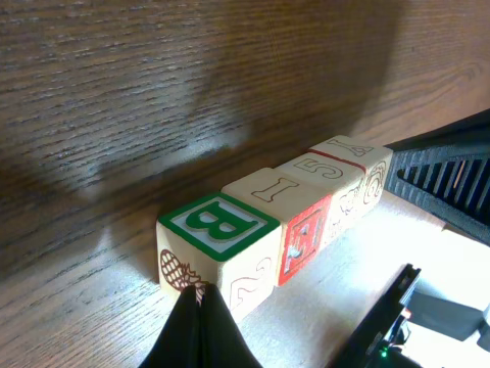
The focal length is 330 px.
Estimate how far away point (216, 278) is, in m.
0.093
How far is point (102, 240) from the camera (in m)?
0.097
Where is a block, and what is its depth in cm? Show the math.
Location: (218, 236)
Opposite edges: (156, 230), (274, 274)
Size in the image = √((274 - 156)² + (274 - 230)²) = 126 px
Physical size ≈ 4.2 cm
Distance from the camera = focal length · physical size / size in the image = 330 · 4.2 / 126 = 11.0 cm
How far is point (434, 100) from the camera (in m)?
0.289
